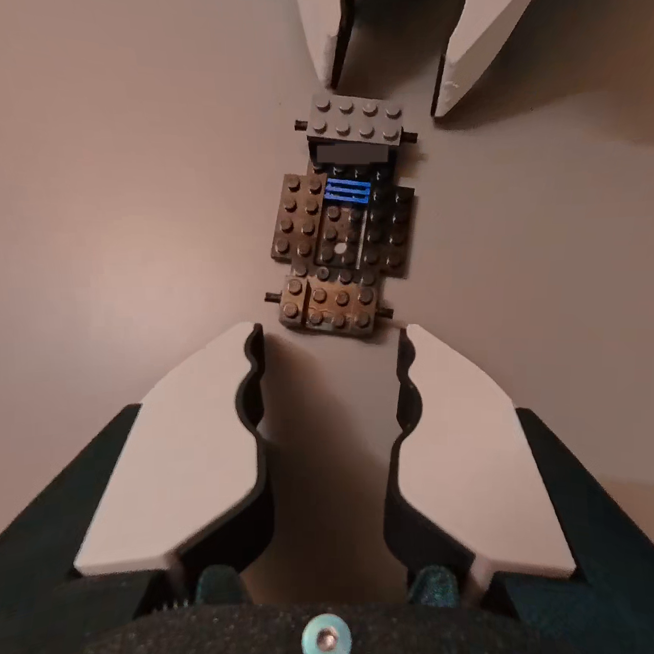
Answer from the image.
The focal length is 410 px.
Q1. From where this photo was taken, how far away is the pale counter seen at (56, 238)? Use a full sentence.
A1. Seen from the camera, the pale counter seen at (56, 238) lies at a depth of 0.163 meters.

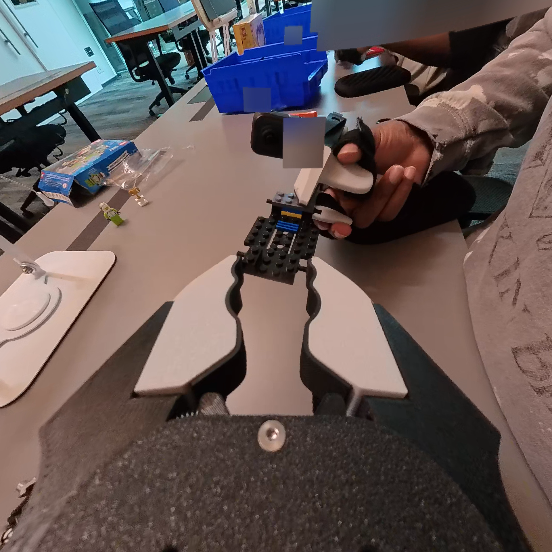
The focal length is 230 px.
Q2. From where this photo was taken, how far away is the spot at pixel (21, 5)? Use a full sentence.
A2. Seen from the camera, the spot at pixel (21, 5) lies at a depth of 3.424 meters.

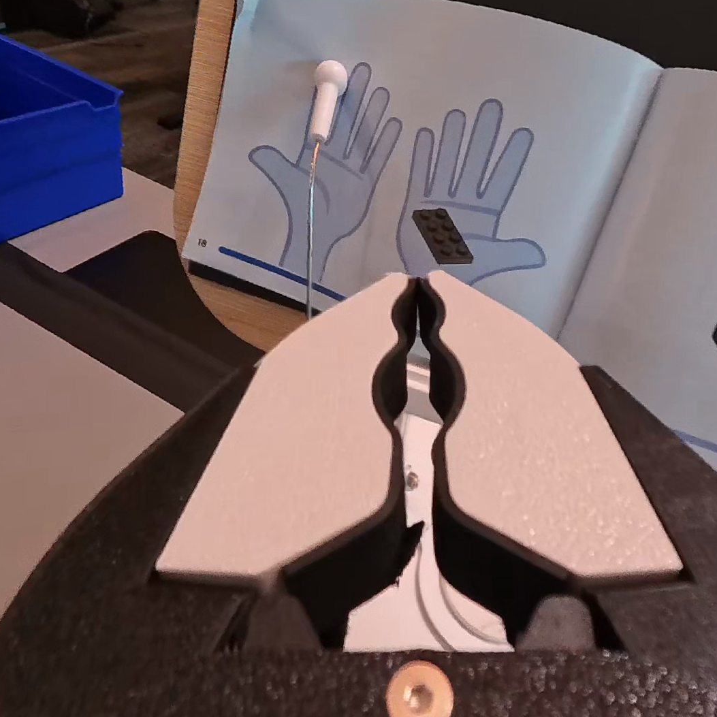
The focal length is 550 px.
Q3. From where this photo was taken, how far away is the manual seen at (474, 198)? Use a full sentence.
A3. Seen from the camera, the manual seen at (474, 198) lies at a depth of 0.159 meters.

